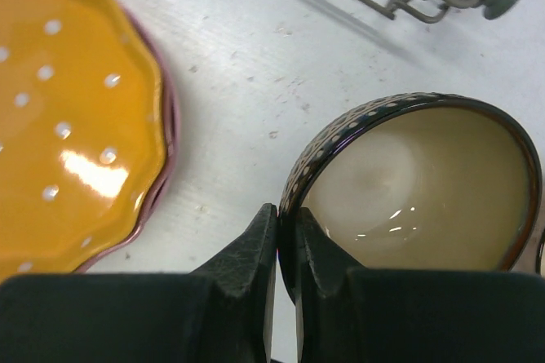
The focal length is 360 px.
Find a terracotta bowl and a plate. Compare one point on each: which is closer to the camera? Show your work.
Terracotta bowl: pixel (415, 179), depth ≈ 17.9 cm
Plate: pixel (57, 151), depth ≈ 21.4 cm
Comparison: 17.9 < 21.4
Closer to the camera: terracotta bowl
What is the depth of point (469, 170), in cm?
16.1
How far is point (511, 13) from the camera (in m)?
0.299
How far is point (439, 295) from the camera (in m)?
0.032
